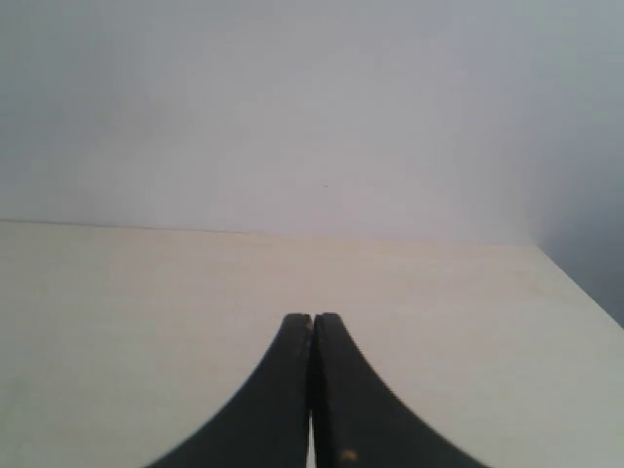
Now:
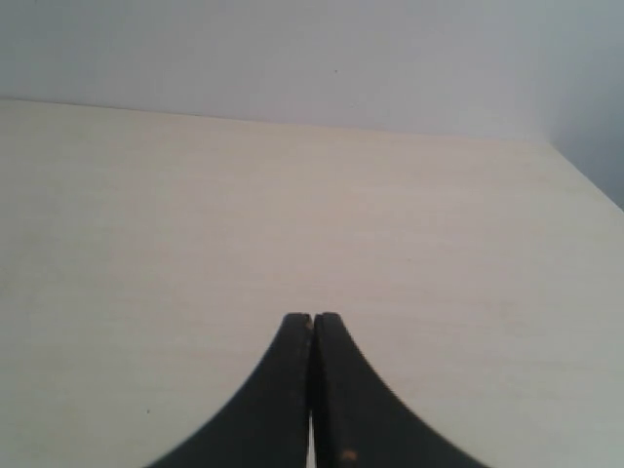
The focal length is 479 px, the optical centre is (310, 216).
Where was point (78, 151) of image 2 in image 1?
[87, 282]
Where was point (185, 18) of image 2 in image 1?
[193, 150]
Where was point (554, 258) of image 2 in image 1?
[564, 386]
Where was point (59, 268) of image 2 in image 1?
[63, 423]
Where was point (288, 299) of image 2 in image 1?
hidden
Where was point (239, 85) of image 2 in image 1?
[243, 206]
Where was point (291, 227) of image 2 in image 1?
hidden
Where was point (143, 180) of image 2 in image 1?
[149, 312]
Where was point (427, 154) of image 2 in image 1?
[429, 267]
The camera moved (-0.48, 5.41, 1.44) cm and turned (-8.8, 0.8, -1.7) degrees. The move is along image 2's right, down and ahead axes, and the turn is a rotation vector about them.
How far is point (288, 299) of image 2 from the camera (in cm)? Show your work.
Match in image 1: hidden, so can't triangulate
Depth ≈ 37.6 cm
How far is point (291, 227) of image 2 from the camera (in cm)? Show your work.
Match in image 1: hidden, so can't triangulate
Depth ≈ 45.9 cm
